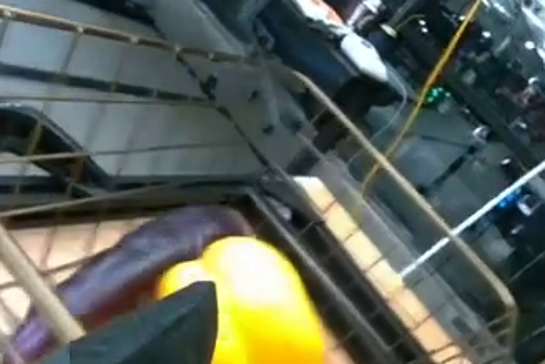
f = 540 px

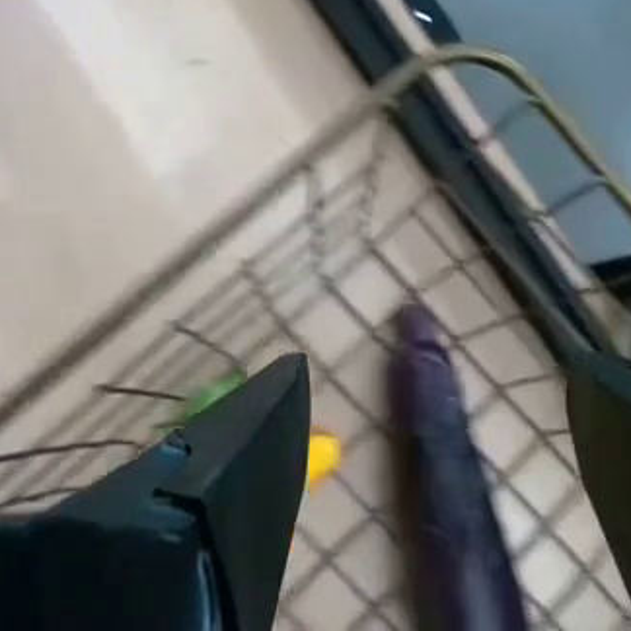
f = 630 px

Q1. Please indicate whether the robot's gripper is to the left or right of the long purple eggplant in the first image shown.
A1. Right.

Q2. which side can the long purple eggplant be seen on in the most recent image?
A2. Right.

